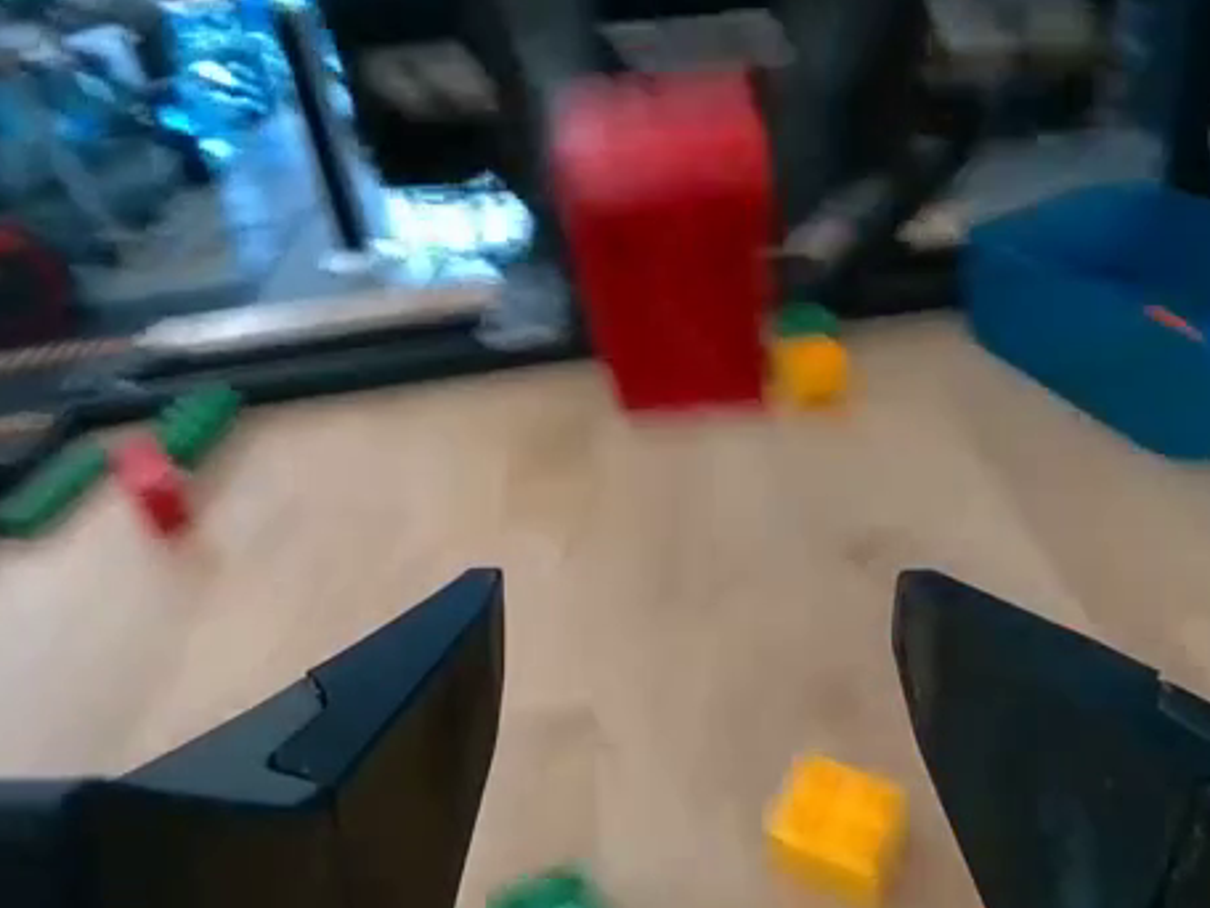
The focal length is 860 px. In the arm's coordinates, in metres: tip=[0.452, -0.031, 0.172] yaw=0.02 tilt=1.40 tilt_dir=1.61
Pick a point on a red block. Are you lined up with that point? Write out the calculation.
Red block: at (667, 240)
Going straight down, the gripper lands: below the picture
Offset right in the picture ≈ 0.003 m
Offset up in the picture ≈ 0.052 m
Picture right, in the arm's axes = (cos(yaw), sin(yaw)) = (cos(0.02), sin(0.02)) = (1.000, 0.020)
Picture up, in the arm's axes = (-sin(yaw), cos(yaw)) = (-0.020, 1.000)
Move = offset right * picture right + offset up * picture up = 0.003 * (1.000, 0.020) + 0.052 * (-0.020, 1.000) = (0.002, 0.052) m
Target = tip + move = (0.452, -0.031) + (0.002, 0.052) = (0.454, 0.021) m
Length of the move = sqrt(0.002^2 + 0.052^2) = 0.052 m
Lined up (within 0.02 m)? 0.052 >= 0.02, so no
